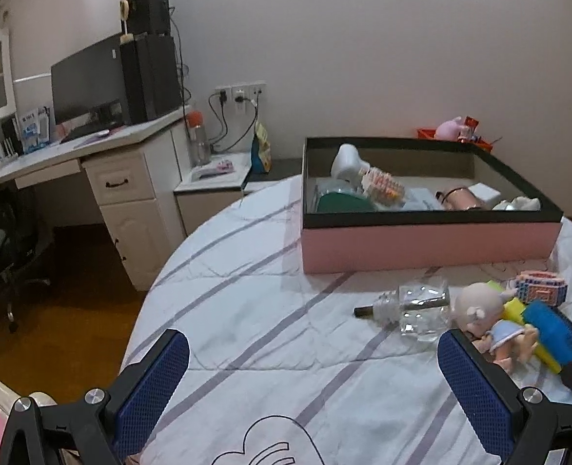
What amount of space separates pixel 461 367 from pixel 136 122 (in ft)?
4.24

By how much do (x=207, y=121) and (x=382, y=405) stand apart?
144.8cm

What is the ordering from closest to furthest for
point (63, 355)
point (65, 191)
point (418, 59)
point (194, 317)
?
point (194, 317) → point (63, 355) → point (418, 59) → point (65, 191)

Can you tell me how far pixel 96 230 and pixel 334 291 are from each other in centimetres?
214.6

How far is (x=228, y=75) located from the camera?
1261 millimetres

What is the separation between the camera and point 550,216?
0.22 meters

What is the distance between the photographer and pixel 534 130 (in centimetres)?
120.0

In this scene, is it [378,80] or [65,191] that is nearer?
[378,80]

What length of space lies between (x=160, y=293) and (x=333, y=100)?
128.1 centimetres

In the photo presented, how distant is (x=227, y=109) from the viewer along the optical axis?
133.1 centimetres

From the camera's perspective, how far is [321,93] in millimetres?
1279

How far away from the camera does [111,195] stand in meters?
1.02

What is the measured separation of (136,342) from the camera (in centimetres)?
20.4

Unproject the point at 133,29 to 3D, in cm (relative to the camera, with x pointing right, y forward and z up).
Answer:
(-63.2, 89.5, 82.0)

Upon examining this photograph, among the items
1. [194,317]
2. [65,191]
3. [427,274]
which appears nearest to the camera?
[194,317]

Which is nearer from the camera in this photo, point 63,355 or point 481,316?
point 481,316

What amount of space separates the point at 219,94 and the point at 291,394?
1403mm

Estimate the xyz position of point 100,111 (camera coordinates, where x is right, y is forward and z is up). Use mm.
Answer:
(-970, 1254, 629)

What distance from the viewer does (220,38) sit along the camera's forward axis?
3.815 feet

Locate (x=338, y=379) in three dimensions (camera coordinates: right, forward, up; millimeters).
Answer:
(32, 169, -91)

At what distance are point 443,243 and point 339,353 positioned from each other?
0.14 meters

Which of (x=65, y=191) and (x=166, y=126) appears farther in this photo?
(x=65, y=191)

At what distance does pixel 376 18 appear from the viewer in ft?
3.47
